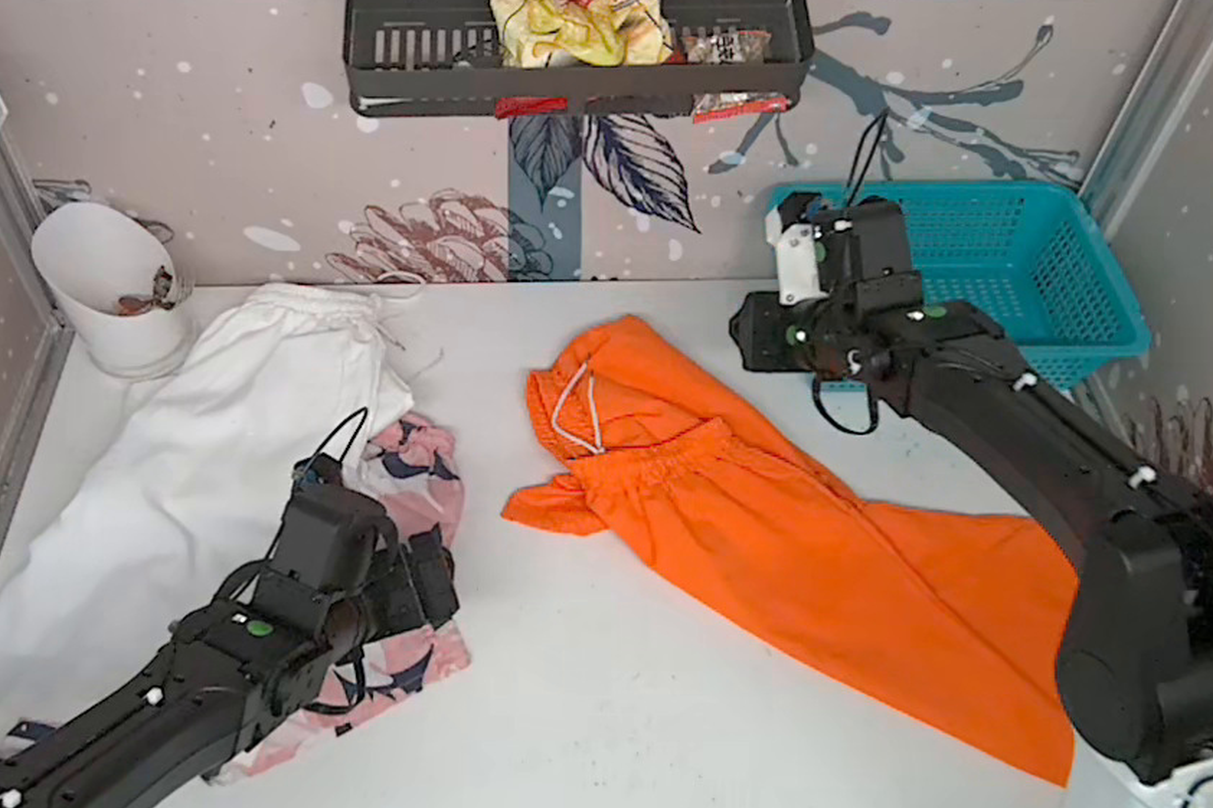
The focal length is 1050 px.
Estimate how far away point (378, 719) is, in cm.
90.9
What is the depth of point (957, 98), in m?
1.126
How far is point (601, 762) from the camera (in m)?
0.886
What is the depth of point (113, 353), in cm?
114.5
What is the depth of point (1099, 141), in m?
1.135
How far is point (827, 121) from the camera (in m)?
1.144
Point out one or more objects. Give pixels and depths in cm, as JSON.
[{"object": "white ceramic cup", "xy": [117, 284], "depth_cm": 113.2}, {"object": "small snack packet", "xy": [706, 45], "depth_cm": 92.4}]
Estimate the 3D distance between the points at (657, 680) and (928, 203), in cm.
64.9
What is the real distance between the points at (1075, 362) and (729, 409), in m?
0.419
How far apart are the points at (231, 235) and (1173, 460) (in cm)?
105.3
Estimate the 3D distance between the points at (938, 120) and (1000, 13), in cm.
13.4
